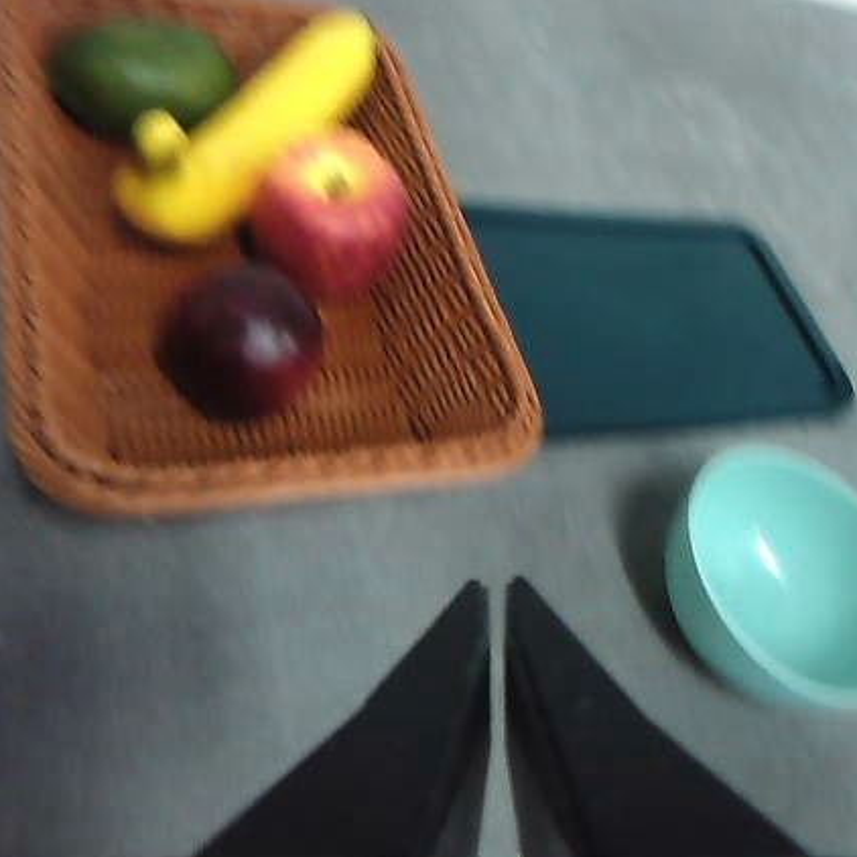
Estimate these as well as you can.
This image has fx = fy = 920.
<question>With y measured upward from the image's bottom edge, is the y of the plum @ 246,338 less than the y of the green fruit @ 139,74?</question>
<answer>yes</answer>
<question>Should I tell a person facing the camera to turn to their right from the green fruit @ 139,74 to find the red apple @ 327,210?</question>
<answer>no</answer>
